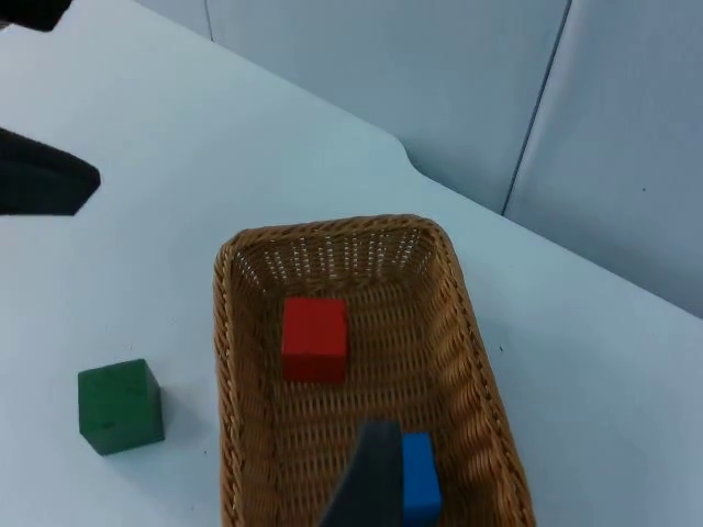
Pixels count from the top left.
From the camera, how far is the blue cube near (416, 490)? Give it in centimeters.

Roughly 43.8 cm.

Quick one: depth of the basket near (225, 331)? Give it in centimeters.

Roughly 50.1 cm.

How much is the distance from the blue cube near (416, 490) to the basket near (225, 331)? Give it in centimeters.

Roughly 18.0 cm.

At what distance from the camera does the spot at pixel (313, 474) appear? Give it in centimeters.

Roughly 49.6 cm.

Guess how far the spot at pixel (538, 324) is from the lens. Give it in centimeters.

Roughly 58.4 cm.

Check whether the distance from the camera to the spot at pixel (492, 53) is below 130 cm. Answer yes or no.

Yes.

From where the camera sits, does the spot at pixel (472, 367) lie nearer than the spot at pixel (557, 120)? Answer yes or no.

Yes.

